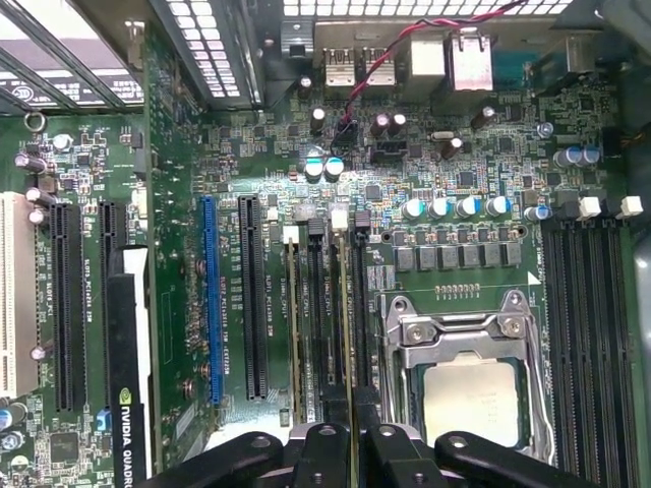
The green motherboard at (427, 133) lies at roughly 0.194 m from the camera.
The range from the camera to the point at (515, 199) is 0.195 m.
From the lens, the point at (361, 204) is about 0.190 m away.
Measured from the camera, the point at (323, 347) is 0.184 m away.
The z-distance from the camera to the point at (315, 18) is 0.155 m.
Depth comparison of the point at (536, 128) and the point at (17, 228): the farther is the point at (536, 128).
